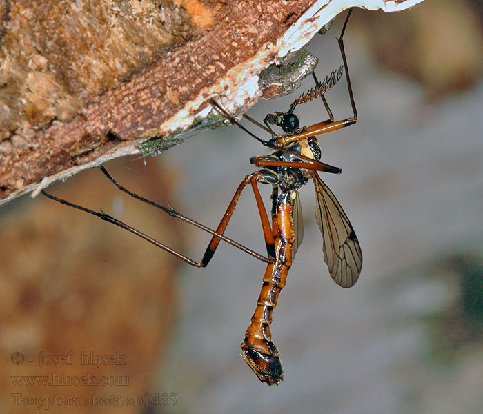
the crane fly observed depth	4.4 centimeters
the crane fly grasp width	2.1 centimeters
